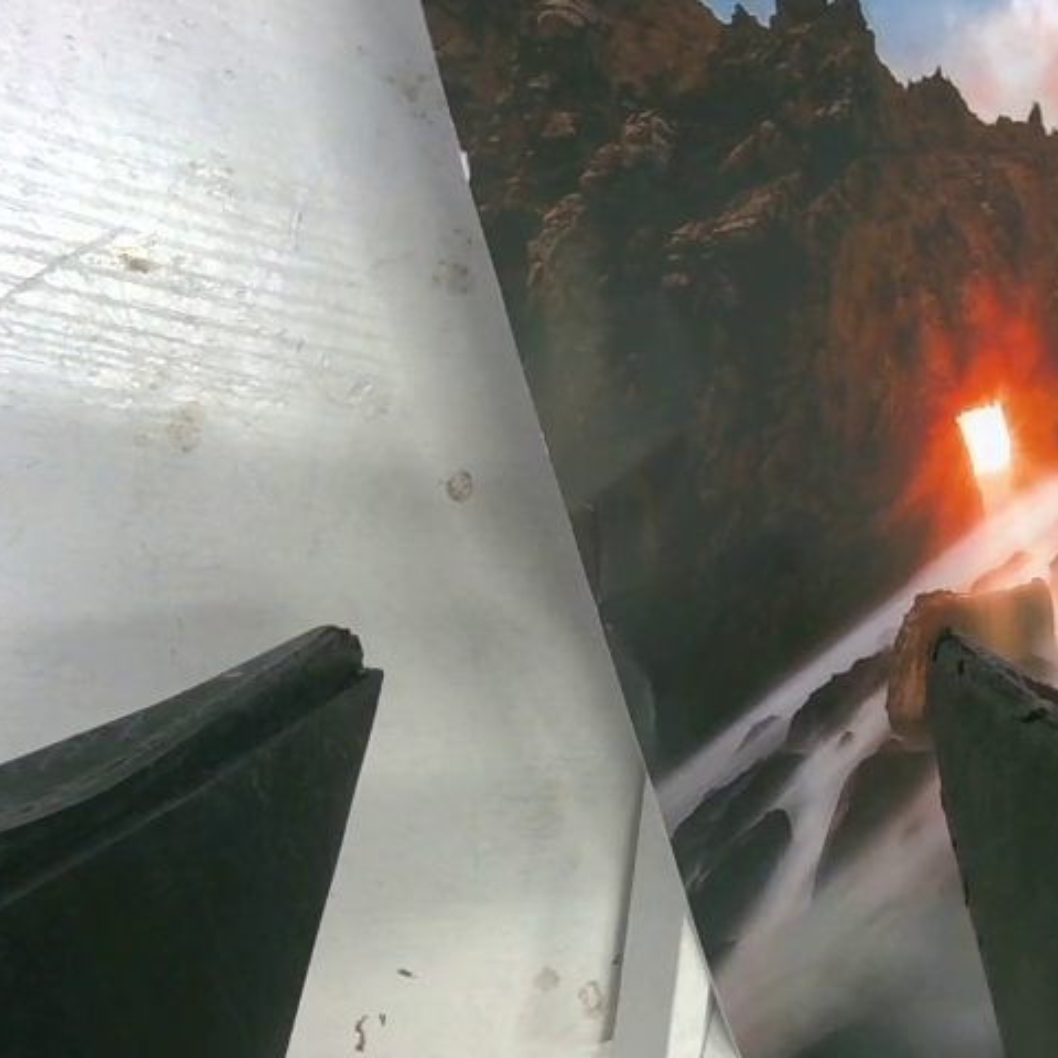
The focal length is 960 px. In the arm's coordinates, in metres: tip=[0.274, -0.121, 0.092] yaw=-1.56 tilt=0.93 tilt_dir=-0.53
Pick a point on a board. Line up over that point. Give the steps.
Board: at (929, 397)
Going straight down, the gripper lands at: (444, 576)
Error right in the image ≈ 0.132 m
Error up in the image ≈ 0.042 m
Image right, in the arm's axes = (cos(yaw), sin(yaw)) = (cos(-1.56), sin(-1.56)) = (0.011, -1.000)
Image up, in the arm's axes = (-sin(yaw), cos(yaw)) = (1.000, 0.011)
Move = error right × image right + error up × image up = 0.132 × (0.011, -1.000) + 0.042 × (1.000, 0.011) = (0.043, -0.132) m
Target = tip + move = (0.274, -0.121) + (0.043, -0.132) = (0.317, -0.253) m
Distance to move = √(0.043² + (-0.132)²) = 0.139 m
Lined up before the move (within 0.02 m)? 0.139 ≥ 0.02, so no
